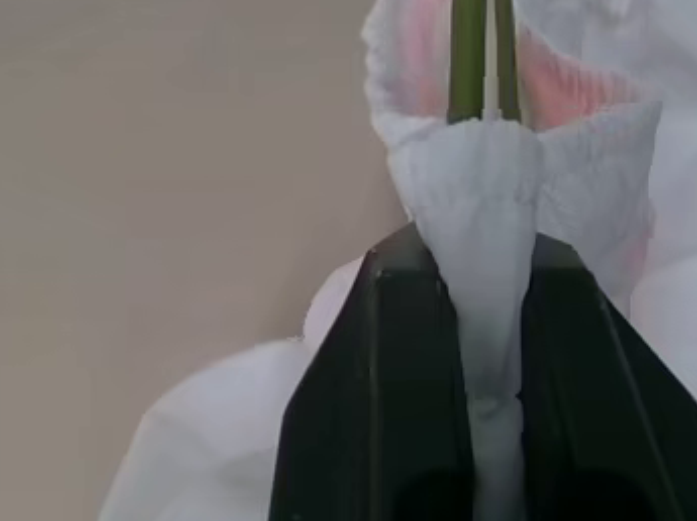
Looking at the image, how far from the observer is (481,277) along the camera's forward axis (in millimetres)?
72

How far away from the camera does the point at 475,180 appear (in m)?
0.073

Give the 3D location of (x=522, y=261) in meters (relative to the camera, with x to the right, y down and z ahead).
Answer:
(0.016, 0.000, 0.072)

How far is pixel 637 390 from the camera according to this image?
0.214 feet

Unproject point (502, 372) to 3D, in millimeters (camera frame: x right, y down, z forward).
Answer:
(14, 10, 72)

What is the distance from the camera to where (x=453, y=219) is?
0.073 metres

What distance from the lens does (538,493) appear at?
0.066 metres

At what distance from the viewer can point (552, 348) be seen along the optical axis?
0.218ft

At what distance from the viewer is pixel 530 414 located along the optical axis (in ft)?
0.220

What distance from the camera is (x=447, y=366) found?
0.213ft

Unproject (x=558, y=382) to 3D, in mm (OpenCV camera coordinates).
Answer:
(17, 10, 65)

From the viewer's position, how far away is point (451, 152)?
0.073m
